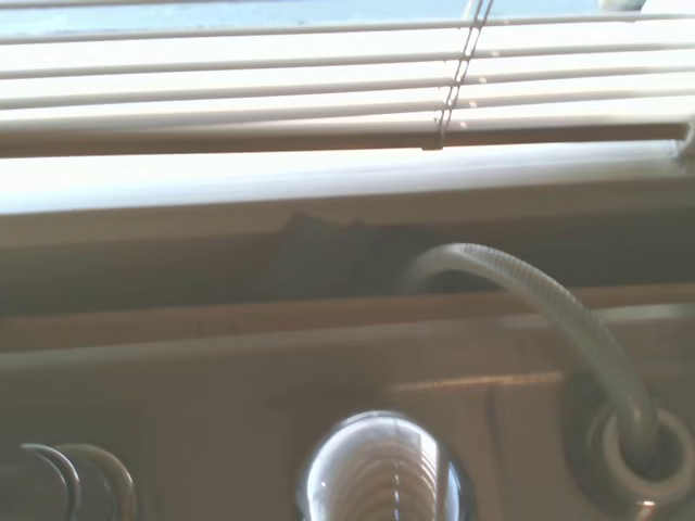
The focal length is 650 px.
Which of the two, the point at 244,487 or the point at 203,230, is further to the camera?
the point at 203,230

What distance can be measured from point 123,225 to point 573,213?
0.28 meters

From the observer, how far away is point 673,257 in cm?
45.0

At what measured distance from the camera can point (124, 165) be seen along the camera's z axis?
39.8 cm

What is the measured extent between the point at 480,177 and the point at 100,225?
0.774ft

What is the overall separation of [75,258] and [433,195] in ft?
0.74

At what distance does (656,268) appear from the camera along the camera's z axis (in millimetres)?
452

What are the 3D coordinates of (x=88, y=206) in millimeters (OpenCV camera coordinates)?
(-159, -34, 389)

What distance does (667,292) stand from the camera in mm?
295

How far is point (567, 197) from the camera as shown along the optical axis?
0.42 m

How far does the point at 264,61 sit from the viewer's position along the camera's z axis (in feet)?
1.05

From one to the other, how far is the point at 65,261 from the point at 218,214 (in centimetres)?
9.9

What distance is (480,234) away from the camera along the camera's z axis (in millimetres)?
424

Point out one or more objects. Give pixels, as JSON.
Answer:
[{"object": "blurred round chrome knob", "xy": [381, 478]}]

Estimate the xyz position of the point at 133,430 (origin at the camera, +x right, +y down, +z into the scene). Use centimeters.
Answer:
(-8.3, 6.1, 24.2)

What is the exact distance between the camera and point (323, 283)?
0.42 meters
